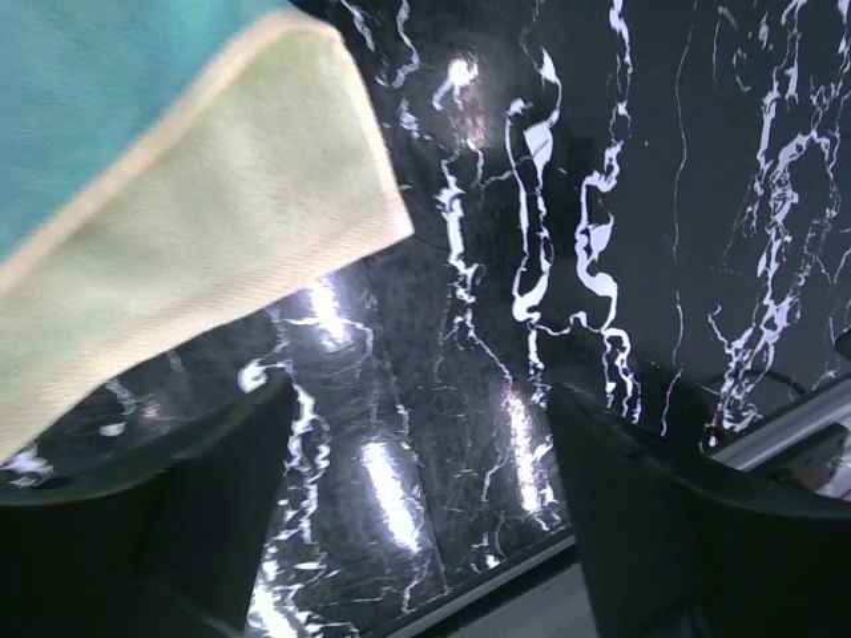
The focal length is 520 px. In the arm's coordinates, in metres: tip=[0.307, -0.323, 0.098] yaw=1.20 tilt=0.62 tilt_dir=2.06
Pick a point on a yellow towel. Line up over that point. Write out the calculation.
Yellow towel: at (200, 238)
Spot straight below the gripper: (340, 299)
Gap right in the image: about -0.051 m
Gap up in the image: about 0.031 m
Image right, in the arm's axes = (cos(yaw), sin(yaw)) = (cos(1.20), sin(1.20)) = (0.362, 0.932)
Image up, in the arm's axes = (-sin(yaw), cos(yaw)) = (-0.932, 0.362)
Move = gap right * image right + gap up * image up = -0.051 * (0.362, 0.932) + 0.031 * (-0.932, 0.362) = (-0.047, -0.036) m
Goal = tip + move = (0.307, -0.323) + (-0.047, -0.036) = (0.260, -0.359) m
Distance to move = sqrt((-0.047)^2 + (-0.036)^2) = 0.059 m
Lined up to begin with (within 0.02 m)? 0.059 >= 0.02, so no
